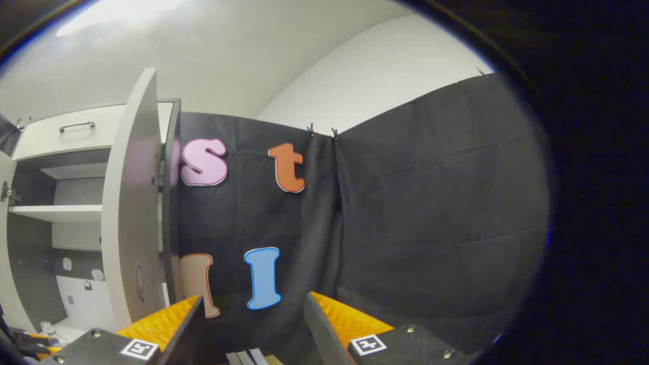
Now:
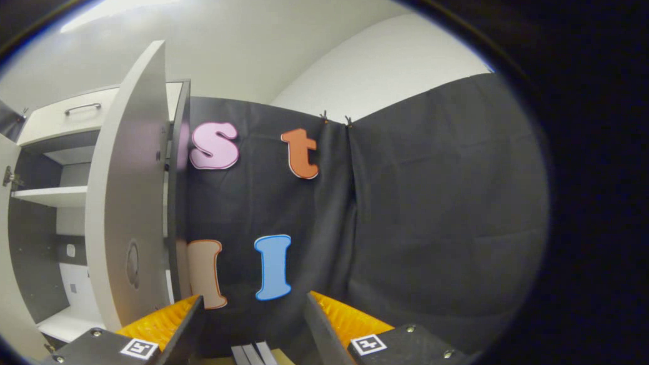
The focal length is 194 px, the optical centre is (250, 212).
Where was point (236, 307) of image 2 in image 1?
[228, 317]
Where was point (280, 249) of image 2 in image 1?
[269, 261]
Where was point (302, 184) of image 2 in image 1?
[289, 198]
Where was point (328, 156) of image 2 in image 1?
[315, 169]
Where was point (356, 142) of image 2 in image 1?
[342, 155]
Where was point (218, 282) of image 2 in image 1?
[211, 294]
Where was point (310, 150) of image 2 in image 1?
[296, 164]
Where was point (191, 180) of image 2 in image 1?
[182, 197]
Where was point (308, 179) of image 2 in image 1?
[295, 193]
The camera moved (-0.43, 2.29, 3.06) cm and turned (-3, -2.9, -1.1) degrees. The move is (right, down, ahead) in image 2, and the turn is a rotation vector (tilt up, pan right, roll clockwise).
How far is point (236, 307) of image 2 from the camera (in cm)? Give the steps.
Match in image 1: (228, 317)
Lens distortion: too large to triangulate
Estimated depth ≈ 67.3 cm
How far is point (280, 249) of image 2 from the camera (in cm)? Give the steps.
Match in image 1: (269, 261)
Lens distortion: too large to triangulate
Estimated depth ≈ 72.7 cm
